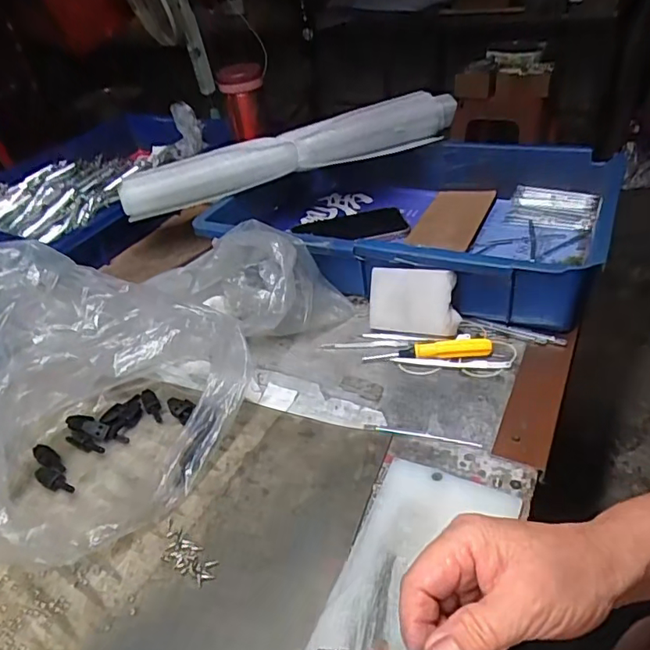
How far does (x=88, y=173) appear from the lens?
741 mm

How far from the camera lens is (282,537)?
0.366 metres

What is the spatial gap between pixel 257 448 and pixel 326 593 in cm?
13.4

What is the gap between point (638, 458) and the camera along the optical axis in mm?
1059

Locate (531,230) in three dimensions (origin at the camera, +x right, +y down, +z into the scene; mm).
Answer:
(245, -113, 630)

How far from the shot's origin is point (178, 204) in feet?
2.039

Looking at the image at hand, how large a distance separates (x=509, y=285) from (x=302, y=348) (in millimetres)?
203

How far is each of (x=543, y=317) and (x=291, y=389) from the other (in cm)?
24.0

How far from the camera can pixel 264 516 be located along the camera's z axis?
15.00 inches

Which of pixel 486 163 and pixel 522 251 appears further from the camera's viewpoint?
pixel 486 163

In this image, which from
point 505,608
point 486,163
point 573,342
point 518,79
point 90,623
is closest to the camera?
point 505,608

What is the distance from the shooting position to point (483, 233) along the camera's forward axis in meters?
0.626

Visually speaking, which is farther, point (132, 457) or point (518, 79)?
point (518, 79)

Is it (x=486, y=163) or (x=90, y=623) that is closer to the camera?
(x=90, y=623)

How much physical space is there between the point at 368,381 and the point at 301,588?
19.3 centimetres

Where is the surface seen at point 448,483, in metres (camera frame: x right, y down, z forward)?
(0.088, 0.113, 0.376)

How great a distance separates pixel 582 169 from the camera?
0.623m

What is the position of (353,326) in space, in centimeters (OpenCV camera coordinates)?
(2.9, 0.1, 54.4)

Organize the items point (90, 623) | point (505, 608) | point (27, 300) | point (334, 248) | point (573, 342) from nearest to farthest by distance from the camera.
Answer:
point (505, 608) → point (90, 623) → point (27, 300) → point (573, 342) → point (334, 248)

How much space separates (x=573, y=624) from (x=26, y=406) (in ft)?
1.236

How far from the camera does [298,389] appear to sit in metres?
0.481

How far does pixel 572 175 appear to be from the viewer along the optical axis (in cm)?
63.6

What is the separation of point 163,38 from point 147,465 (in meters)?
1.696
